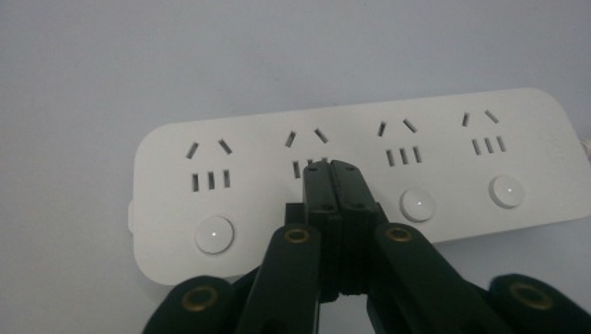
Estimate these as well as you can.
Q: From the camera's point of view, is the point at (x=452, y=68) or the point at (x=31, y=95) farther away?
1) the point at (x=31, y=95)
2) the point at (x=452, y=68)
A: 2) the point at (x=452, y=68)
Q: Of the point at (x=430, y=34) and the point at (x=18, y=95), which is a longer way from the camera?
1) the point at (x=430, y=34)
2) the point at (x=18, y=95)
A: 1) the point at (x=430, y=34)
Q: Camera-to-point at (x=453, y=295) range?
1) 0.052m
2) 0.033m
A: 1) 0.052m
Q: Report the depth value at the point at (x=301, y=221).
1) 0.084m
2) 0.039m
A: 1) 0.084m
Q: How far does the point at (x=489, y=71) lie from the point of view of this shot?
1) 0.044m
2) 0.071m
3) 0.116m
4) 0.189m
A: 4) 0.189m
